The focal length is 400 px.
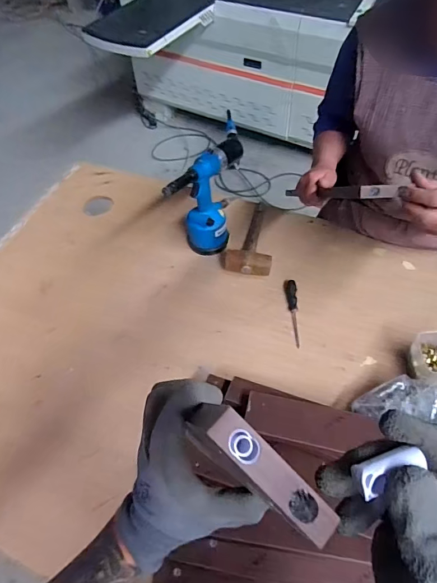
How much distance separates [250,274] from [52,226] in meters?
0.639

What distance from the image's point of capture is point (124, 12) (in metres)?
2.396

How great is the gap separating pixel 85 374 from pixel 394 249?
882 mm

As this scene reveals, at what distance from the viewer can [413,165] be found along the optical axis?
0.815 metres

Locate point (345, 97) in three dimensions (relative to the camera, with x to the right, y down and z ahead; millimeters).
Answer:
(295, -448, 914)

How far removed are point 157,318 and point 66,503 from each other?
44.1 cm

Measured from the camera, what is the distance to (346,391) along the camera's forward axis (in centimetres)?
88.2

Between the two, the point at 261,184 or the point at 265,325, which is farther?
the point at 261,184

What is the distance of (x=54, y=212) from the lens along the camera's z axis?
1.272 meters

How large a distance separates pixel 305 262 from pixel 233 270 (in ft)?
0.690

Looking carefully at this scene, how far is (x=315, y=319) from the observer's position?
3.266 feet

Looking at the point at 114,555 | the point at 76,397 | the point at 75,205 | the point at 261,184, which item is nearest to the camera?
the point at 114,555

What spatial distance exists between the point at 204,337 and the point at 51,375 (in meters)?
0.367

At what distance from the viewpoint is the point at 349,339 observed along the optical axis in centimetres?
95.9

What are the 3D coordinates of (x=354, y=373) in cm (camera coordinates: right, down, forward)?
(31.1, 18.7, 90.5)

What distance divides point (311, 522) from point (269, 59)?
2.433 metres

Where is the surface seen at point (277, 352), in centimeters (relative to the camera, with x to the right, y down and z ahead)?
(14.2, 14.6, 94.6)

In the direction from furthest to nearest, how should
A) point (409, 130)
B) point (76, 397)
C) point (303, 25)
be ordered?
point (303, 25)
point (76, 397)
point (409, 130)

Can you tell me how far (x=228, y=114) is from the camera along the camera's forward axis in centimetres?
246.4

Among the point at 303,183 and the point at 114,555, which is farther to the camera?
the point at 303,183

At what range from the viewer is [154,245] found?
1162 millimetres

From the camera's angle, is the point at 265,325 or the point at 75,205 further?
the point at 75,205

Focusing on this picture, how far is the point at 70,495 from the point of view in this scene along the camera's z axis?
819 mm
